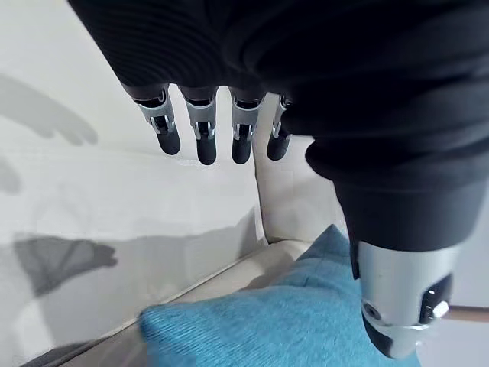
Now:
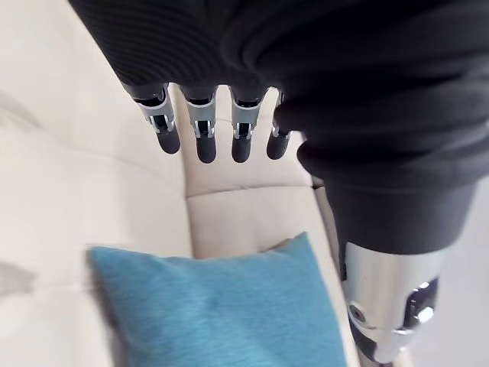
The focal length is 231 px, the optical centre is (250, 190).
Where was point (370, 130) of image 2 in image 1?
on the gripper
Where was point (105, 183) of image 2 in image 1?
out of view
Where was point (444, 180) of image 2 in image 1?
on the gripper
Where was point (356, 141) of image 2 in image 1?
on the gripper
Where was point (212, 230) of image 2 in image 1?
hidden
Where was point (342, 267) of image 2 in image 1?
on the gripper
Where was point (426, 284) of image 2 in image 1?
on the gripper
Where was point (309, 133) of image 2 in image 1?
on the gripper
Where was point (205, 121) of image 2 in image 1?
on the gripper
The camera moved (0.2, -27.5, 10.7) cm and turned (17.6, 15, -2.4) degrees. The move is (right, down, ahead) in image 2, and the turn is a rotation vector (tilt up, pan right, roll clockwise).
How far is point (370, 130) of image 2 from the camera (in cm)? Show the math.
Match in image 1: it moves with the camera, so can't triangulate
Depth: about 5.9 cm
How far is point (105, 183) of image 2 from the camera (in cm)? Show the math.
Match in image 1: out of view, so can't triangulate
Depth: about 31.3 cm
